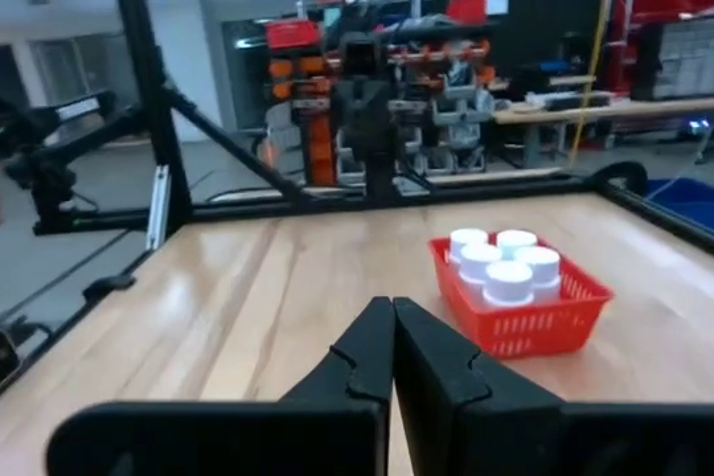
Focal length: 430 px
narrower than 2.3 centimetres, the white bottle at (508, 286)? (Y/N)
N
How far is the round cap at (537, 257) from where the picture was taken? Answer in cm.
roughly 36.0 centimetres
